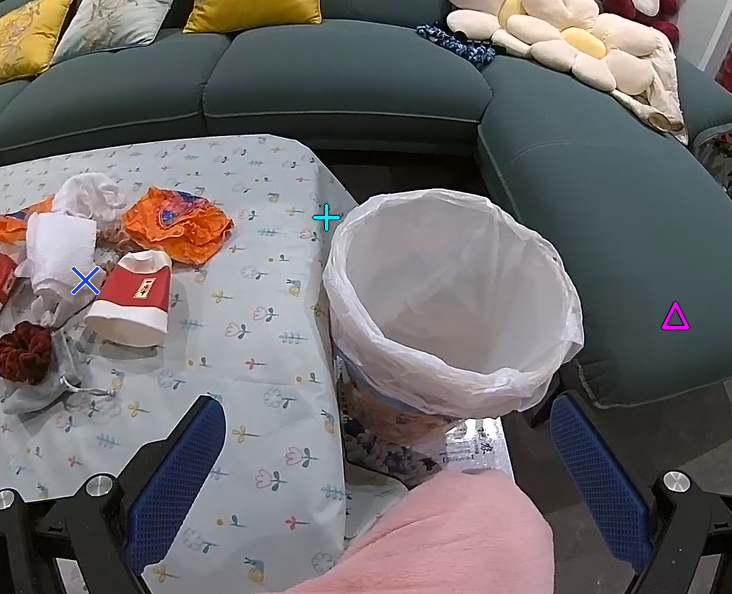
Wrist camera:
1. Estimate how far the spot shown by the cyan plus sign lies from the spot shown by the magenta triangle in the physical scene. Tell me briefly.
Just about 21.7 inches.
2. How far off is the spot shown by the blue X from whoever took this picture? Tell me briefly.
It's 12.8 inches away.
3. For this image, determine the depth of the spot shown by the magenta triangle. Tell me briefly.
Somewhere near 19.6 inches.
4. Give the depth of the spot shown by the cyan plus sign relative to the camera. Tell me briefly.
18.8 inches.
